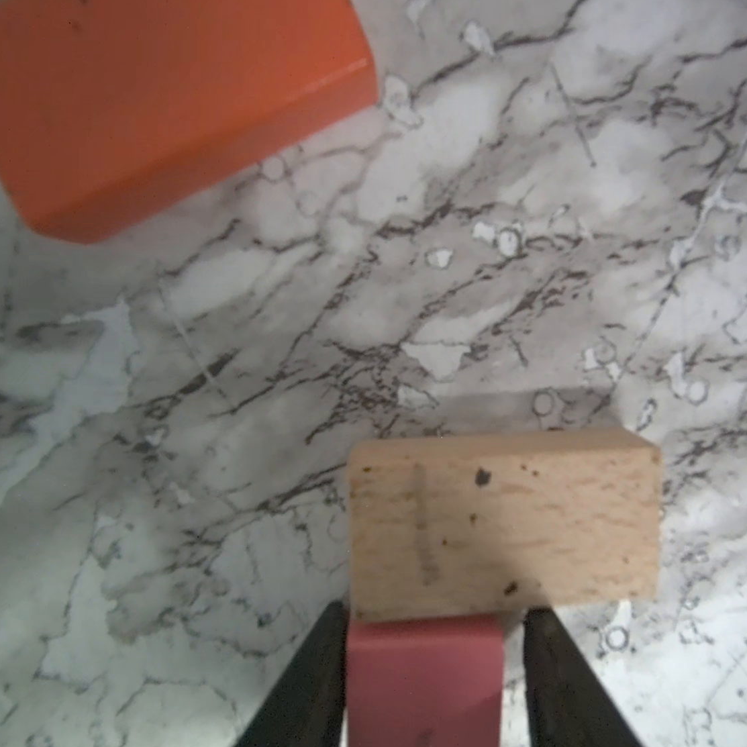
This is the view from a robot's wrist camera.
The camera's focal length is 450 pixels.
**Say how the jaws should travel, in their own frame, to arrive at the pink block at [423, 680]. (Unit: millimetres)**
1 millimeter left / 0 millimeters down / 10 millimeters back

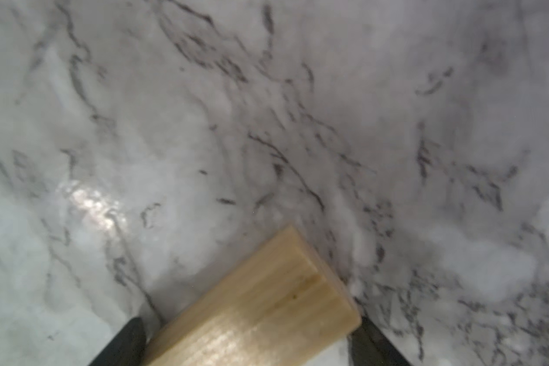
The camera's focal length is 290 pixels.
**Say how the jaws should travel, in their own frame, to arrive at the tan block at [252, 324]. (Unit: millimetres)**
2 millimeters right / 16 millimeters up / 8 millimeters back

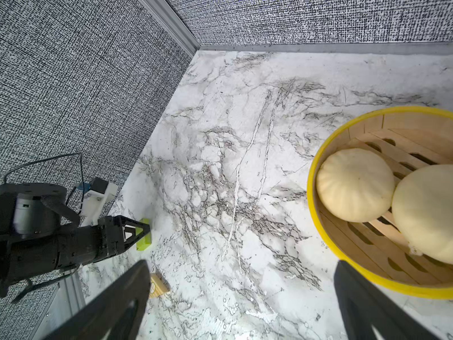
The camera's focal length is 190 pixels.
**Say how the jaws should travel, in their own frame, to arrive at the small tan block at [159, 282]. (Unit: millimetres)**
156 millimeters left / 265 millimeters down / 167 millimeters forward

